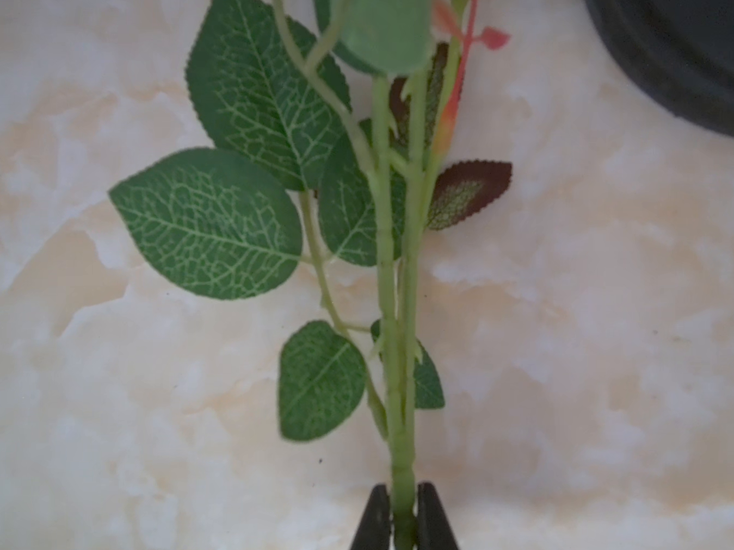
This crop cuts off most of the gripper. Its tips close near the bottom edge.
the stem at (343, 328) forward offset from the gripper tips along the approach axis (inches) = 1.2
claw alignment to the stem at (343, 328) (inches; count right and down as positive) = [-0.7, -1.3]
